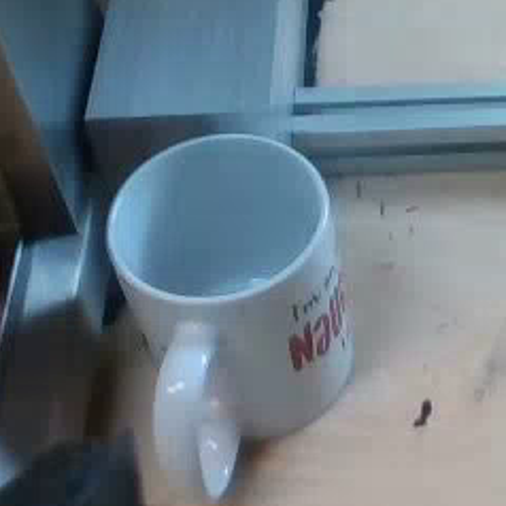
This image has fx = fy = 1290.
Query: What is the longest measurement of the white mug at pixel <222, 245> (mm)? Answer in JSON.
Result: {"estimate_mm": 121}
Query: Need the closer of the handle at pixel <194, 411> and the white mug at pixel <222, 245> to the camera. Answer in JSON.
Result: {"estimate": "handle"}
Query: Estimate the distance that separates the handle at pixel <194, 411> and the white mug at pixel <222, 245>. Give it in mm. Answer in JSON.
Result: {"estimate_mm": 103}
